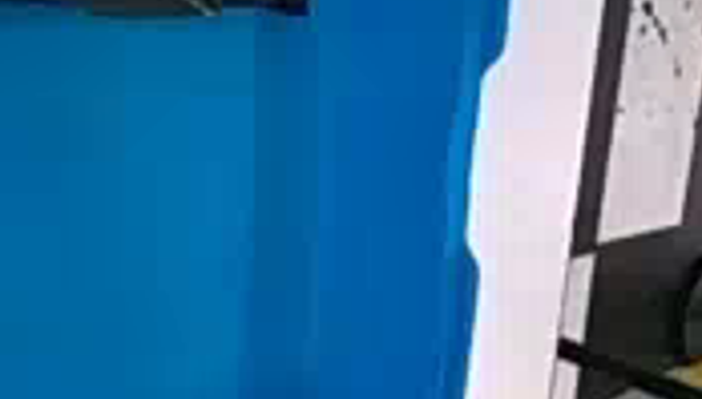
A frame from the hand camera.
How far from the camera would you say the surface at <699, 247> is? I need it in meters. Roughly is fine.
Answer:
That's 2.35 meters.
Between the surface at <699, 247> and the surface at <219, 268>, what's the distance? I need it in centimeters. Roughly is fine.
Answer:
Best guess: 224 centimeters.
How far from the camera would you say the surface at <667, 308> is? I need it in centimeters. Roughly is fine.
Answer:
It's roughly 230 centimeters from the lens.
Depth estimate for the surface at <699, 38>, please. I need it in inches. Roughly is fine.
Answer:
Somewhere near 82 inches.
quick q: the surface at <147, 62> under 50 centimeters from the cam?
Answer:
yes
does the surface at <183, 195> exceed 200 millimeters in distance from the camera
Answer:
yes
